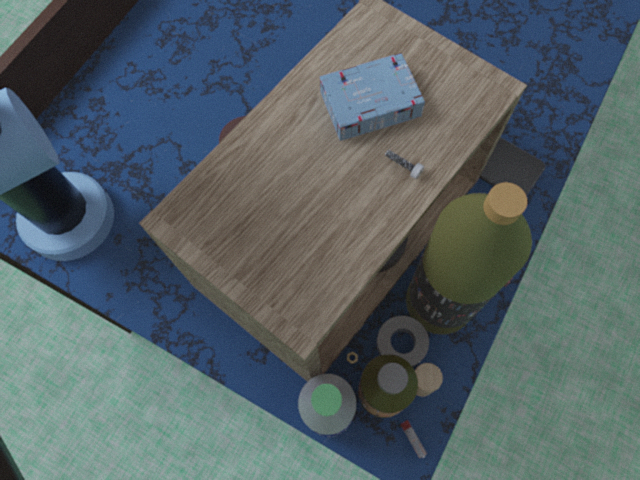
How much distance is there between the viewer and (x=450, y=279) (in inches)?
20.44

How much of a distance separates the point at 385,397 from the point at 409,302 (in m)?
0.158

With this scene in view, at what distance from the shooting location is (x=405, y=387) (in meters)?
0.572

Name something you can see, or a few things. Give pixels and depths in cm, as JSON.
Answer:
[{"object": "box", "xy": [371, 96], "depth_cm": 55.2}]

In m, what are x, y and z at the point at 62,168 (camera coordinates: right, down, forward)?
(-0.380, -0.106, 0.813)

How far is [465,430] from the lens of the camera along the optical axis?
1.375 meters

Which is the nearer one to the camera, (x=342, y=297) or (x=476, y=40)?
(x=342, y=297)

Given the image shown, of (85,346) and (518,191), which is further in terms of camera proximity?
(85,346)

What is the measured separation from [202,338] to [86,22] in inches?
20.57

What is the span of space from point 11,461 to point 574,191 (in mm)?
1639

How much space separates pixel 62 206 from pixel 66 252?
7.2 cm

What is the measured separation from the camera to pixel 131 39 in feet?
2.942

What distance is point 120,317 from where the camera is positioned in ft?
2.391

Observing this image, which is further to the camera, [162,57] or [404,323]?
[162,57]

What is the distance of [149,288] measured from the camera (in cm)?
74.2

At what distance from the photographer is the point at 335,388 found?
54.3 cm

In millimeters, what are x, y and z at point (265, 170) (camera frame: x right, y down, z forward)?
(-55, -70, 555)

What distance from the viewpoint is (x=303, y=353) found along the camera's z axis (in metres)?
0.488
